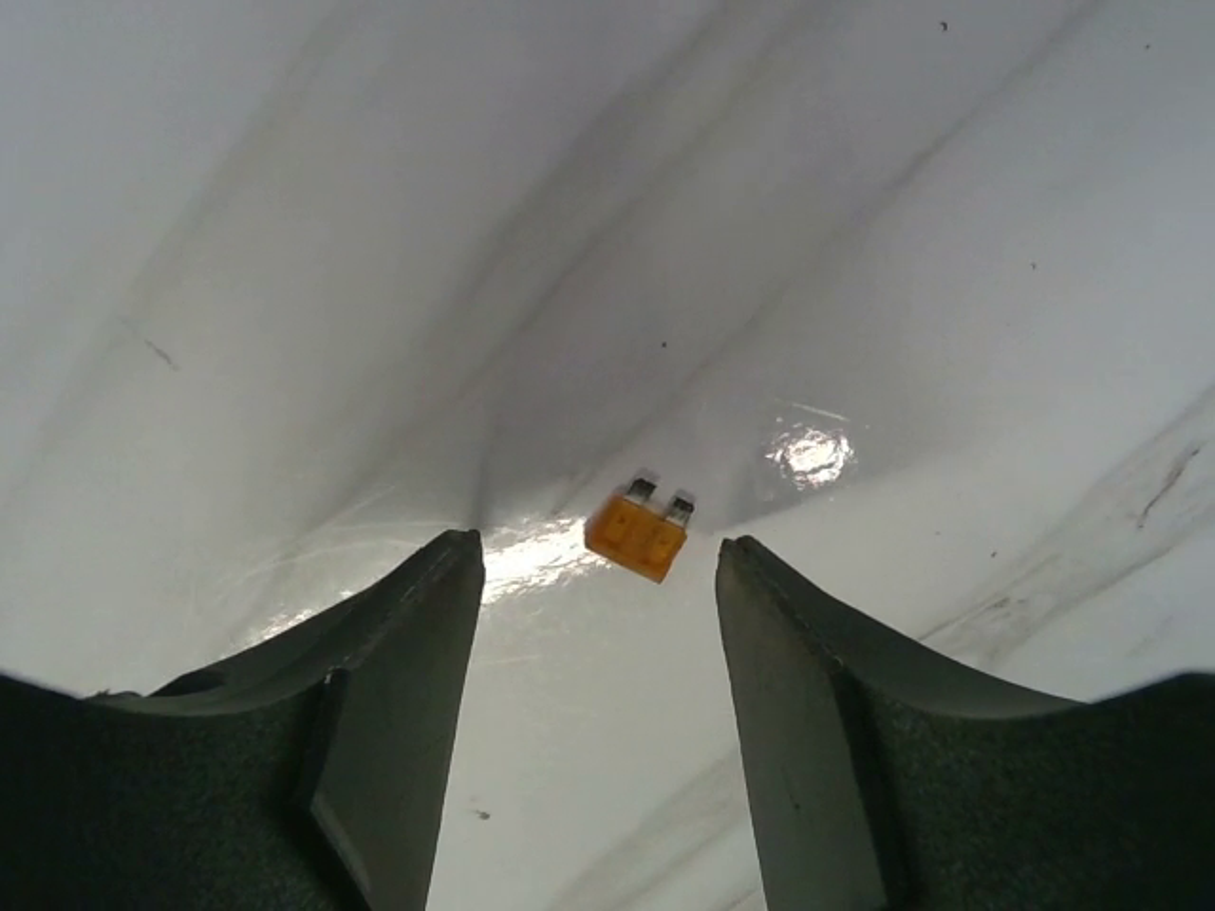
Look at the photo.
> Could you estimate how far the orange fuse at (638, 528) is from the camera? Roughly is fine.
~6 in.
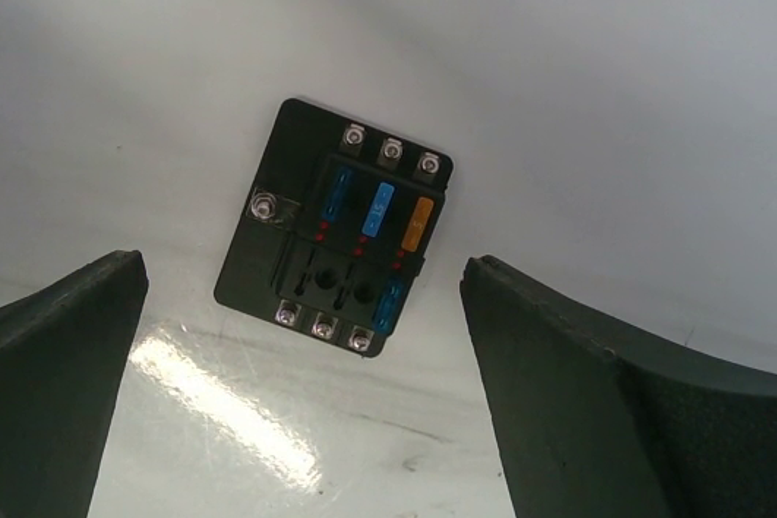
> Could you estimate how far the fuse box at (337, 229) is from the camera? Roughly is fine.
~8 in.
